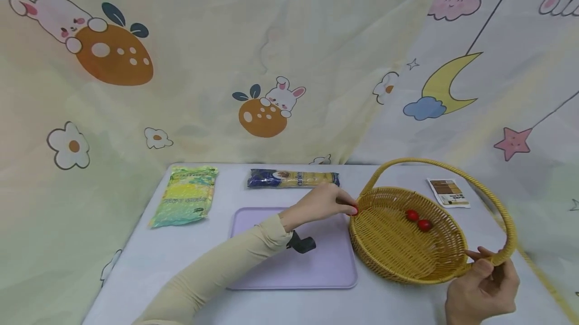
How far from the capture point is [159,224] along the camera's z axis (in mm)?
539

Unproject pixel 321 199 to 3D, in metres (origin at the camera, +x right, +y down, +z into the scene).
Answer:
(0.065, 0.080, 0.411)

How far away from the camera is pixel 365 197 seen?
0.59m

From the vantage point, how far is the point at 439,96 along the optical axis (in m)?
0.54

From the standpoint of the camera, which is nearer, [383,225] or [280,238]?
[280,238]

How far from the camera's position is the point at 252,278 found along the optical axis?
0.46 m

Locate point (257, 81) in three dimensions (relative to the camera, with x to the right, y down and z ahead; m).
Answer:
(-0.070, -0.207, 0.486)

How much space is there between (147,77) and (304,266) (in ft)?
1.93

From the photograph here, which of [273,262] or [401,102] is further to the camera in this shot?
[401,102]

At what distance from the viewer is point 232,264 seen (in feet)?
1.18

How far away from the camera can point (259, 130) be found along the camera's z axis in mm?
595

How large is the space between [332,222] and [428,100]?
440 mm

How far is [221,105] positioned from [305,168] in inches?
13.45

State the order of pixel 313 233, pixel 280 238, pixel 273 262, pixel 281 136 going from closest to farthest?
pixel 280 238 < pixel 273 262 < pixel 313 233 < pixel 281 136

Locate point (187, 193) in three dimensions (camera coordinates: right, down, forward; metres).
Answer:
(-0.284, 0.098, 0.597)

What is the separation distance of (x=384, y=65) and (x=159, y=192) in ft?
2.32

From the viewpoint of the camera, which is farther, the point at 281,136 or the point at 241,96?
the point at 281,136

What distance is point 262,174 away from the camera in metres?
0.65

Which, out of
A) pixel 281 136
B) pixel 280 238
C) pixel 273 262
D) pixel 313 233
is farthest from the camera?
pixel 281 136

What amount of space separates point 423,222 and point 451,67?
1.398ft

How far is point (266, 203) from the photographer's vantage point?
23.92 inches

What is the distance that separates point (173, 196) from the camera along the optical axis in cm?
58.7

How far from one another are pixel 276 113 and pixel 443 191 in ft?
1.88
